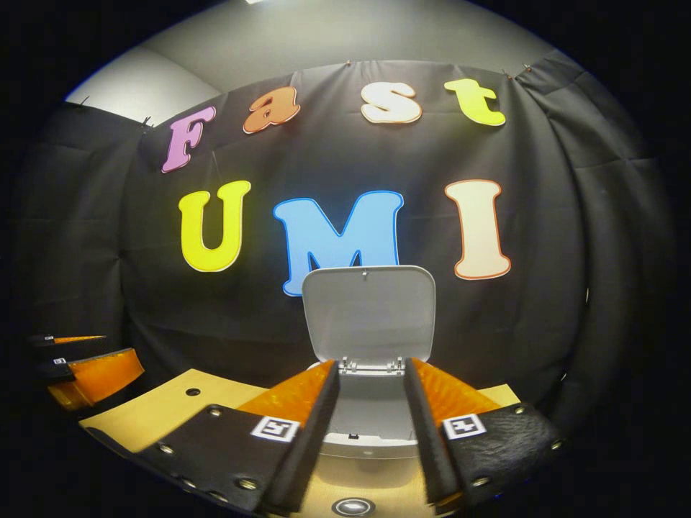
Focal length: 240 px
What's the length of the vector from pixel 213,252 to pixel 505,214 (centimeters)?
About 83.6 centimeters
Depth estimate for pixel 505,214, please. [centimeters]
About 50.0 centimeters
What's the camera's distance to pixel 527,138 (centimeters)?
About 47.2 centimeters
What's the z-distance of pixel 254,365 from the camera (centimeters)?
About 61.5 centimeters
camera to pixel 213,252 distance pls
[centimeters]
About 61.2 centimeters
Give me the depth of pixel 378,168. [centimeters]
About 55.5 centimeters
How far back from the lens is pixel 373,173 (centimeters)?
About 55.8 centimeters
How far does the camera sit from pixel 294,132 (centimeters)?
About 58.7 centimeters
